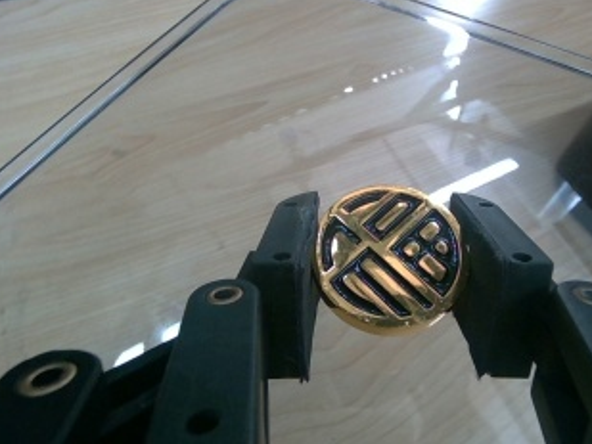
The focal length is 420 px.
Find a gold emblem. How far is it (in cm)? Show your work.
Position in the image: (387, 261)
Endpoints: (388, 186), (388, 333)
Span in the image = 333 - 186 = 147 px
Real span ~ 3.4 cm
Distance = focal length * real span / span in the image = 420 * 3.4 / 147 = 9.7 cm
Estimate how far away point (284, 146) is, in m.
0.250
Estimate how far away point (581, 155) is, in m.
0.217
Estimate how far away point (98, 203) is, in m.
0.221
